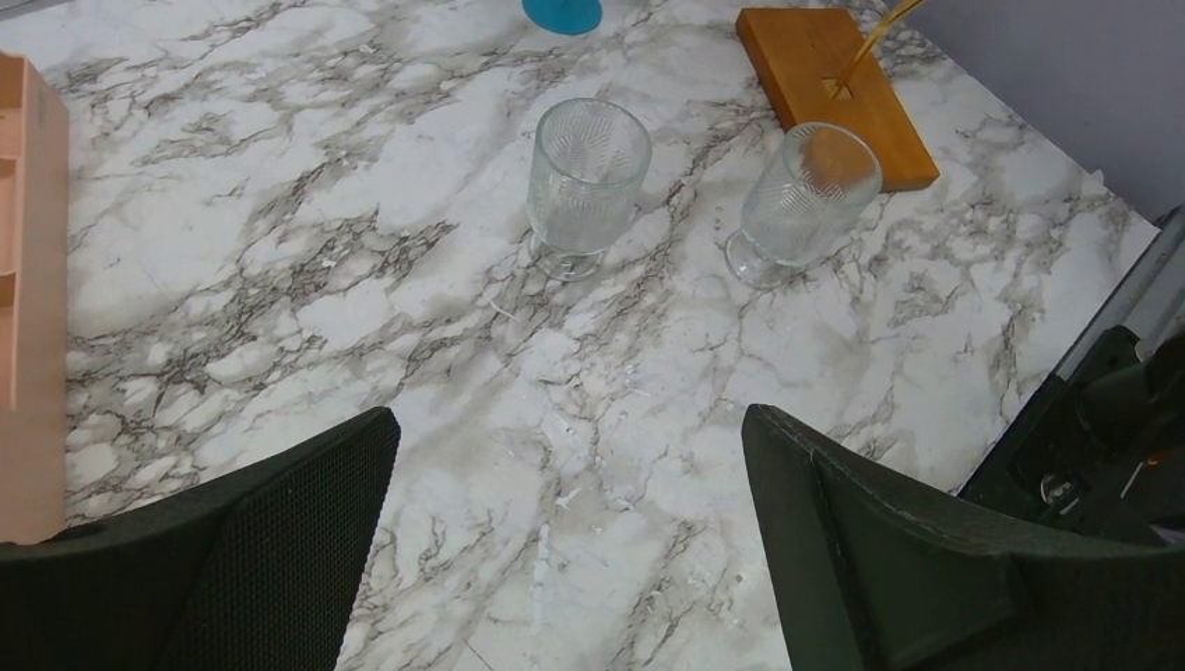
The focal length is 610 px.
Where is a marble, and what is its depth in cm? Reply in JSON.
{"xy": [306, 285], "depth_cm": 39.8}
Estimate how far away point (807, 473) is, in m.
0.11
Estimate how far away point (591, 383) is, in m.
0.41
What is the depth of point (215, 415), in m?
0.35
